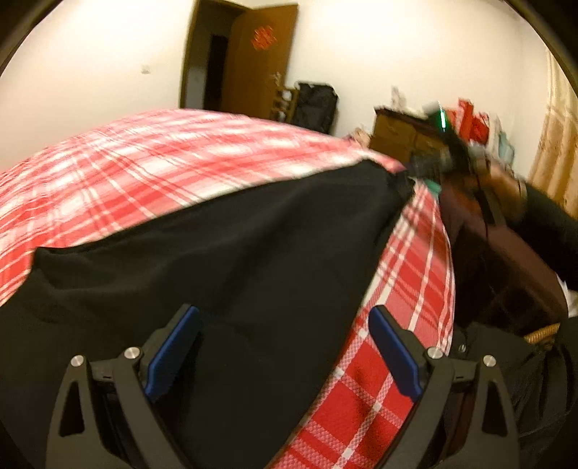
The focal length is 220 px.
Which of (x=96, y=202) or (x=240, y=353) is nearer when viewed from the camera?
(x=240, y=353)

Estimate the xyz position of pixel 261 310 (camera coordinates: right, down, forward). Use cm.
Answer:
(-1.5, 4.5, 15.1)

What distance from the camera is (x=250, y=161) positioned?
40.0 cm

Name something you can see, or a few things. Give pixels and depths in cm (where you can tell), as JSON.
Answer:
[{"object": "dark sleeve", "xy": [553, 231]}, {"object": "red ornament", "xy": [263, 38]}, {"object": "brown door", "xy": [260, 61], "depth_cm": 207.6}, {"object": "black pants", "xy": [231, 245], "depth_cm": 18.6}]

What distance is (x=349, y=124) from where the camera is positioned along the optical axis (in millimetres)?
2067

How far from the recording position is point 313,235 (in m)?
0.224

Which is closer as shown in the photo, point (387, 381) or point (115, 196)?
point (387, 381)

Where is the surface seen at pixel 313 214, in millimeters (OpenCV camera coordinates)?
(35, -34, 249)

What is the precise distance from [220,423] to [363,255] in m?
0.194

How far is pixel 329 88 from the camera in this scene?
6.194 ft

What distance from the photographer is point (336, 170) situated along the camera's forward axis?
0.387 metres

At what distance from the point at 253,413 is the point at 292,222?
17.8 cm

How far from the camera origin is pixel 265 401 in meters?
0.103

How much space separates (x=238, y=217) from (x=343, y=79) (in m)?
2.443

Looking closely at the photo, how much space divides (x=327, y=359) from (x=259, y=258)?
96 mm

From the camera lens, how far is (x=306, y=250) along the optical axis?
205mm

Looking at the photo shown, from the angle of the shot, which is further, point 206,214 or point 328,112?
point 328,112

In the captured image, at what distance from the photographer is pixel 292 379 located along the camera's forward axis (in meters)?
0.117
